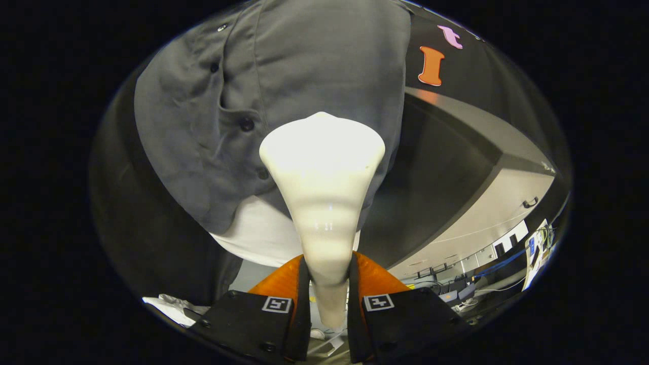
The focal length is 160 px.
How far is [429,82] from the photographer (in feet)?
1.97
